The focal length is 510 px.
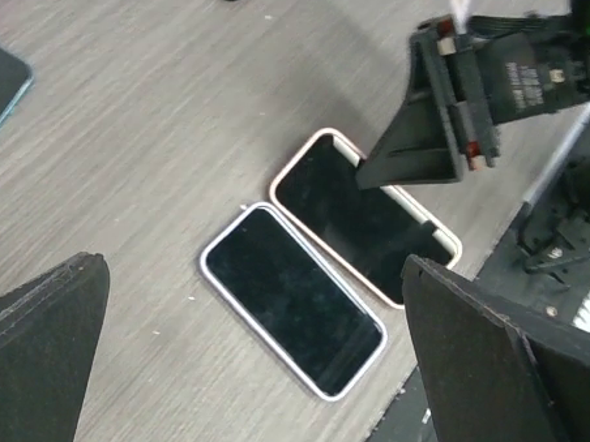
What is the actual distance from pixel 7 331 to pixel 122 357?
0.921 ft

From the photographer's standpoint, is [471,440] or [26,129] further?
[26,129]

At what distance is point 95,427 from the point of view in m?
0.336

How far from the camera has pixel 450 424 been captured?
0.380ft

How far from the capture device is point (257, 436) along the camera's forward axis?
1.221ft

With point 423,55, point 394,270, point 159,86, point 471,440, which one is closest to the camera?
point 471,440

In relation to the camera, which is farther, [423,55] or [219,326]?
[219,326]

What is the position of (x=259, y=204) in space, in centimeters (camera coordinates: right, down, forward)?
(-2.8, -1.3, 39.5)

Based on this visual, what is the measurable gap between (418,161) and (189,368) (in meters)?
0.218

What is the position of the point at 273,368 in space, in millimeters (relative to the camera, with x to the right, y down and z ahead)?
(-16, 110, 385)

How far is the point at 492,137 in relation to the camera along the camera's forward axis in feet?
1.064

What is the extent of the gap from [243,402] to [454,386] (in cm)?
28.6

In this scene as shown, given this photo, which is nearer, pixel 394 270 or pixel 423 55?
pixel 423 55

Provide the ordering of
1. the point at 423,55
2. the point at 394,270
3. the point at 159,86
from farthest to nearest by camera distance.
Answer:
1. the point at 394,270
2. the point at 159,86
3. the point at 423,55

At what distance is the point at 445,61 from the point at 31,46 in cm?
29.5

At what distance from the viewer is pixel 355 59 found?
465mm

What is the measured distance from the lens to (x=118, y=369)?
1.138 ft

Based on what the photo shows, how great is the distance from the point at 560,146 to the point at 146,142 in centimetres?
41.3

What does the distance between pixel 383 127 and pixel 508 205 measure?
0.474 ft

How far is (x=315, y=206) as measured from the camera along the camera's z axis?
0.414 metres

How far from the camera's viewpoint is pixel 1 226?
0.337 metres

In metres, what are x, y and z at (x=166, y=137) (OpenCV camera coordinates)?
(-0.099, -0.064, 0.389)

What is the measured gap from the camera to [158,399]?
0.353m
